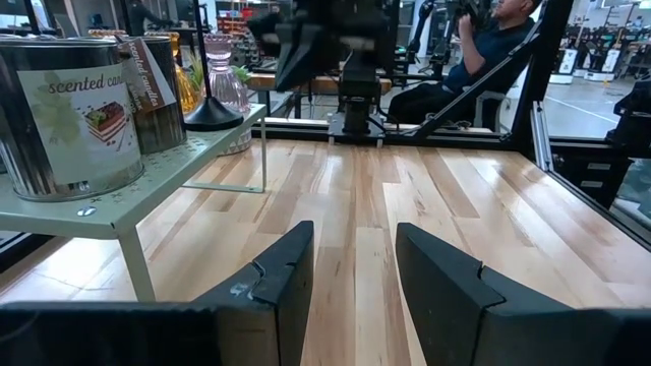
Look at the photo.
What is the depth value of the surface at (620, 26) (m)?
3.312

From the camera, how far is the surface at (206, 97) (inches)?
14.3

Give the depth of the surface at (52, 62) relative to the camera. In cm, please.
17.6

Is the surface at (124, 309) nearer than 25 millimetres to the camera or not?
no

